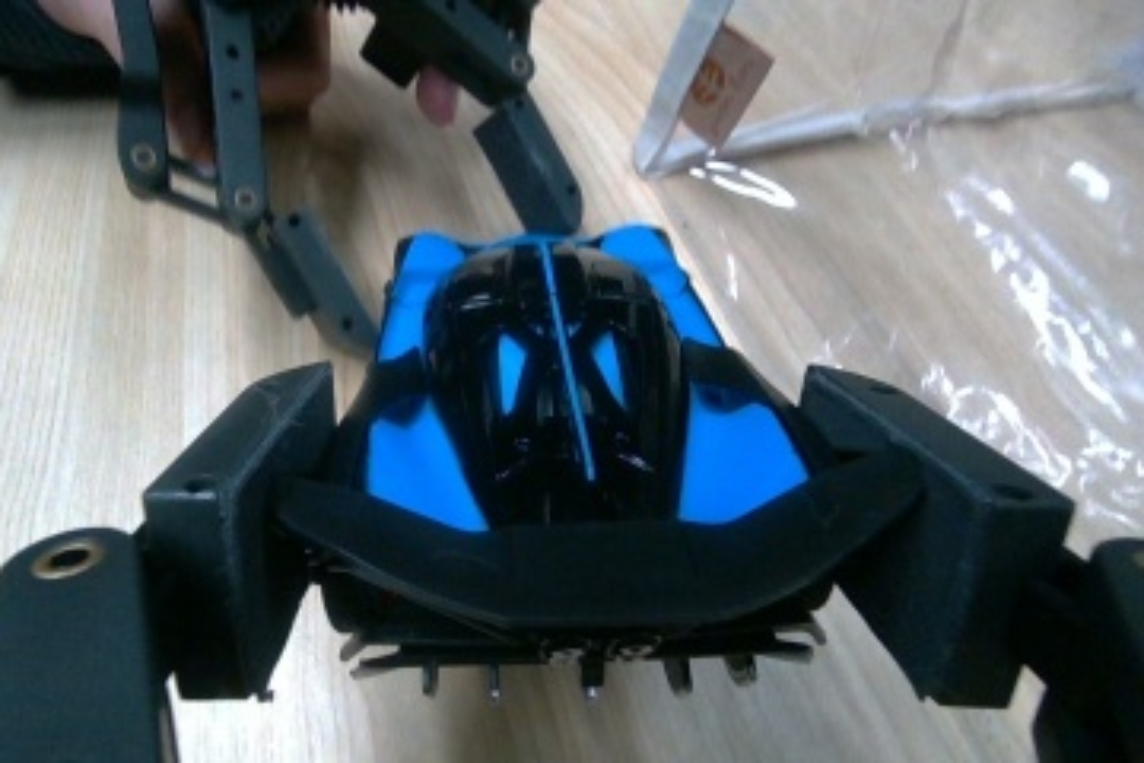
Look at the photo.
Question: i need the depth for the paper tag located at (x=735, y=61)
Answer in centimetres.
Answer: It's 18.4 cm away.

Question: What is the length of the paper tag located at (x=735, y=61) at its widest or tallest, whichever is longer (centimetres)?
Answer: I'd say 2.8 cm.

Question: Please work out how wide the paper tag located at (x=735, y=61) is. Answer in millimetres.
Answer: It's about 16 mm across.

